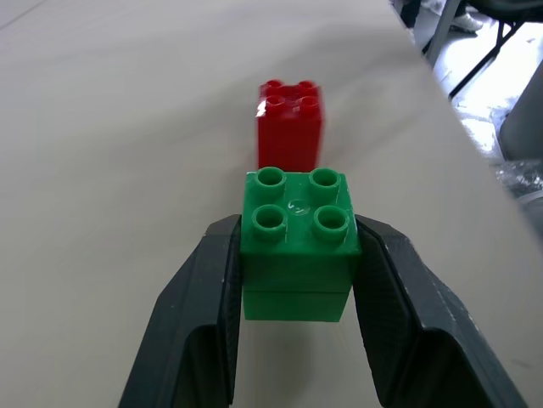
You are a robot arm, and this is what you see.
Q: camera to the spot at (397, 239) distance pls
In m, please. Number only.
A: 0.078
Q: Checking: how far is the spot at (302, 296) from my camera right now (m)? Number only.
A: 0.097
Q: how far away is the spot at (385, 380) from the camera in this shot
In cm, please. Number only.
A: 7.0
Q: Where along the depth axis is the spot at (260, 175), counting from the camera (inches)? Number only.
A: 4.0
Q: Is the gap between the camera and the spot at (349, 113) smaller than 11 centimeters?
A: no
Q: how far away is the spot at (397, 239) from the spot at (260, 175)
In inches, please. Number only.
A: 1.7
